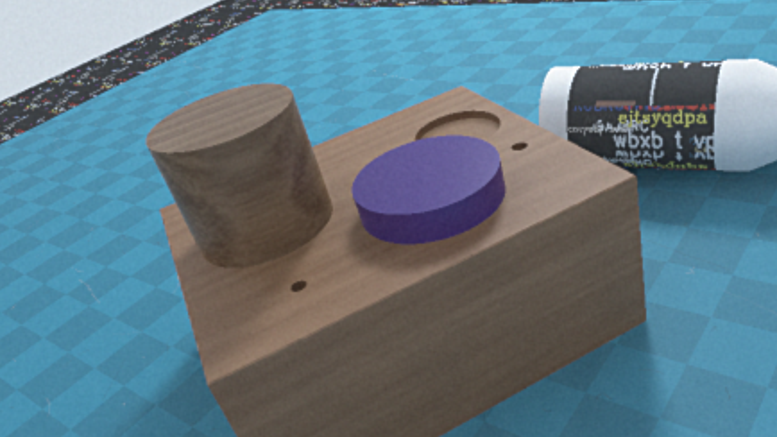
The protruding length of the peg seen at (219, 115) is 0.047 m.
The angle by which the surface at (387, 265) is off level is 0 deg.
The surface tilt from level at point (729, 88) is 35 deg.
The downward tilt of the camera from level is 31 deg.
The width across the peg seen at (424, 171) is 0.054 m.
